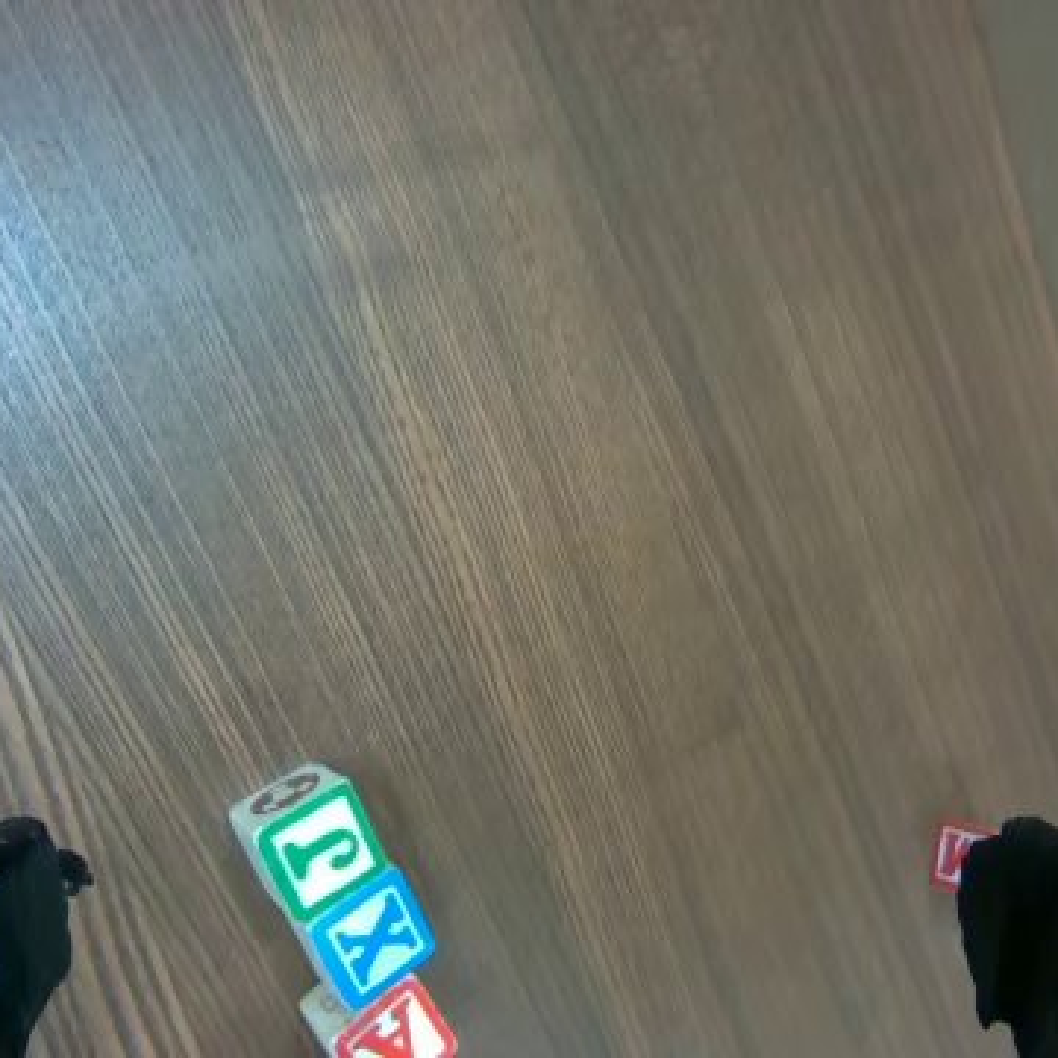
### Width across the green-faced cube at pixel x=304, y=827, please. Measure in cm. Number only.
3.2

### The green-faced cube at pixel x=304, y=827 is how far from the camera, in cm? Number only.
25.8

